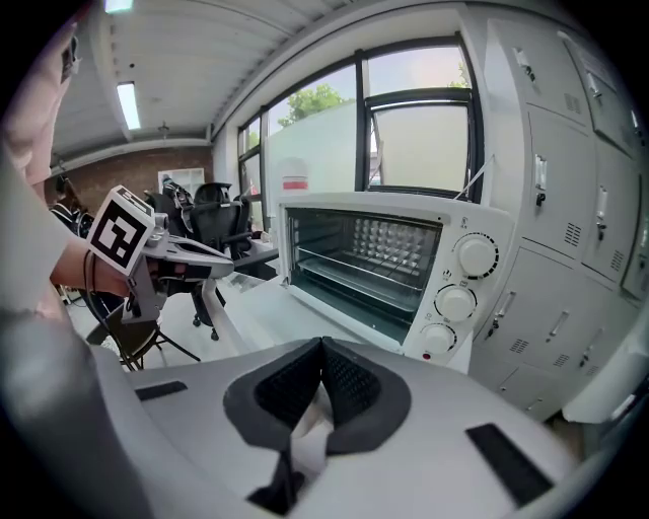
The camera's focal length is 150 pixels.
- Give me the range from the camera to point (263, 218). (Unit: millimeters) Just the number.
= 2371
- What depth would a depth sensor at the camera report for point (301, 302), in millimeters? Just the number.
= 411
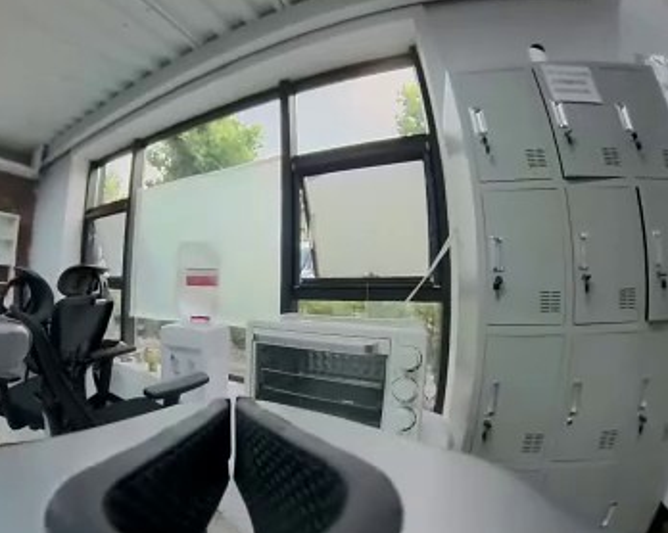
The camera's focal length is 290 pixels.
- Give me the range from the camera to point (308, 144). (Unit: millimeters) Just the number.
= 1914
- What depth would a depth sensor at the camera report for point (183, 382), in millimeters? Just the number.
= 843
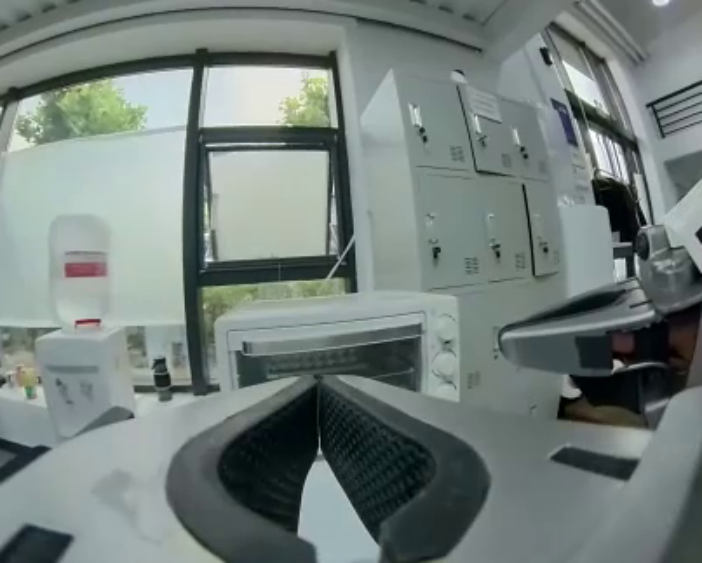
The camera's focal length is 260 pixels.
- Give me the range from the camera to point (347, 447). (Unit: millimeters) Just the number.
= 87
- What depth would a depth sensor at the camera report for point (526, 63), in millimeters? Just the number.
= 1760
